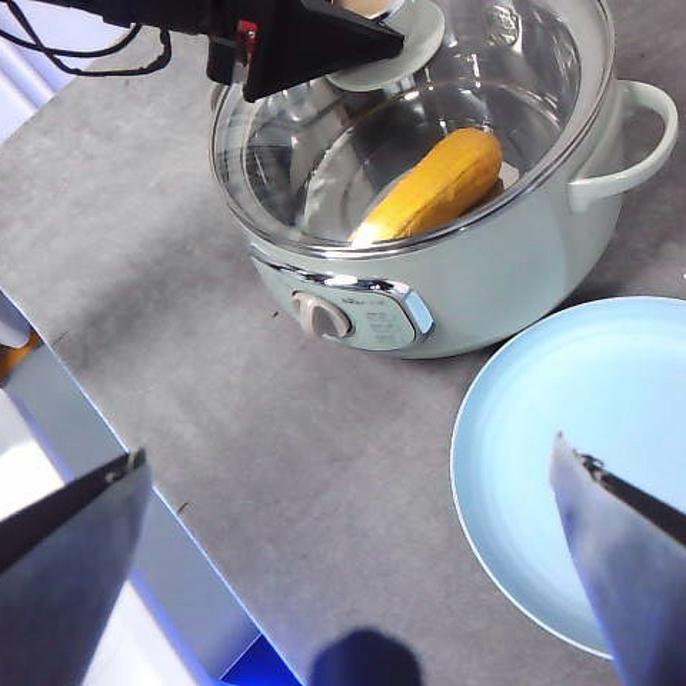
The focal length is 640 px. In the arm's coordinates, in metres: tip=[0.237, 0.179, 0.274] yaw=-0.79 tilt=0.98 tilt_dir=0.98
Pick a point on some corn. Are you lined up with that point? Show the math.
Corn: at (460, 170)
Spot straight below the gripper: (492, 647)
Offset right in the picture: about 0.019 m, after correcting for the viewing angle (in raw pixels, the point is left of the landing spot)
Offset up in the picture: about 0.255 m
Picture right, in the arm's axes = (cos(yaw), sin(yaw)) = (cos(-0.79), sin(-0.79)) = (0.704, -0.710)
Picture up, in the arm's axes = (-sin(yaw), cos(yaw)) = (0.710, 0.704)
Move = offset right * picture right + offset up * picture up = 0.019 * (0.704, -0.710) + 0.255 * (0.710, 0.704) = (0.194, 0.166) m
Target = tip + move = (0.237, 0.179) + (0.194, 0.166) = (0.431, 0.345) m
Length of the move = sqrt(0.194^2 + 0.166^2) = 0.255 m
Lined up (within 0.02 m)? 0.255 >= 0.02, so no
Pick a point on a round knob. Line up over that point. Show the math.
Round knob: at (320, 317)
Spot straight below the gripper: (492, 647)
Offset right in the picture: about -0.072 m
Offset up in the picture: about 0.167 m
Picture right, in the arm's axes = (cos(yaw), sin(yaw)) = (cos(-0.79), sin(-0.79)) = (0.704, -0.710)
Picture up, in the arm's axes = (-sin(yaw), cos(yaw)) = (0.710, 0.704)
Move = offset right * picture right + offset up * picture up = -0.072 * (0.704, -0.710) + 0.167 * (0.710, 0.704) = (0.068, 0.169) m
Target = tip + move = (0.237, 0.179) + (0.068, 0.169) = (0.305, 0.348) m
Length of the move = sqrt(0.068^2 + 0.169^2) = 0.182 m
Lined up already (within 0.02 m)? 0.182 >= 0.02, so no
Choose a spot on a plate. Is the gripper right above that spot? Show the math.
Plate: at (676, 392)
Spot straight below the gripper: (492, 647)
Offset right in the picture: about 0.120 m
Offset up in the picture: about 0.127 m
Picture right, in the arm's axes = (cos(yaw), sin(yaw)) = (cos(-0.79), sin(-0.79)) = (0.704, -0.710)
Picture up, in the arm's axes = (-sin(yaw), cos(yaw)) = (0.710, 0.704)
Move = offset right * picture right + offset up * picture up = 0.120 * (0.704, -0.710) + 0.127 * (0.710, 0.704) = (0.175, 0.004) m
Target = tip + move = (0.237, 0.179) + (0.175, 0.004) = (0.412, 0.183) m
Length of the move = sqrt(0.175^2 + 0.004^2) = 0.175 m
Lined up (within 0.02 m)? 0.175 >= 0.02, so no
